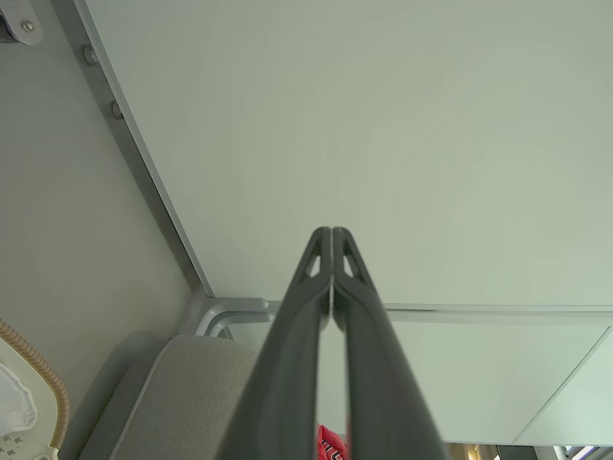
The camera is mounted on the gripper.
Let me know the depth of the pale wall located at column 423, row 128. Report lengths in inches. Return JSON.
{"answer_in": 20.8}
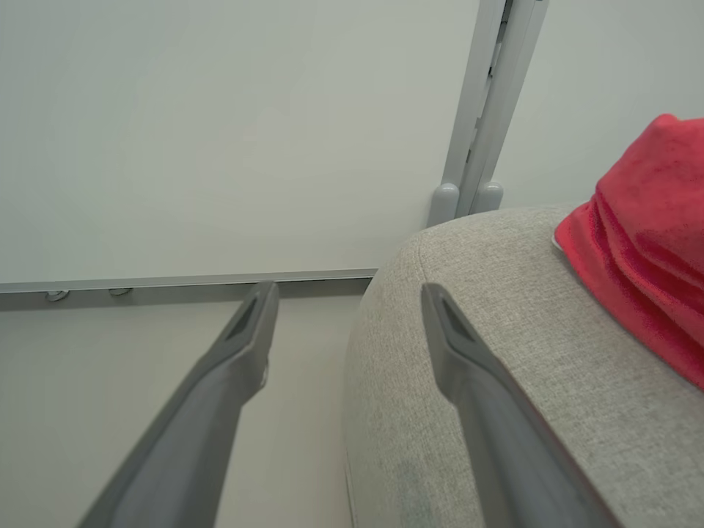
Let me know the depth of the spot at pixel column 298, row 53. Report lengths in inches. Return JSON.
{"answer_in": 16.0}
